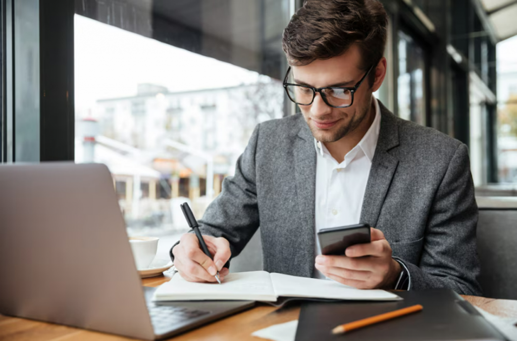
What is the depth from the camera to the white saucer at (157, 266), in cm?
103.6
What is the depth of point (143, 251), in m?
1.04
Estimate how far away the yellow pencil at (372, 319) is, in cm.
61.4
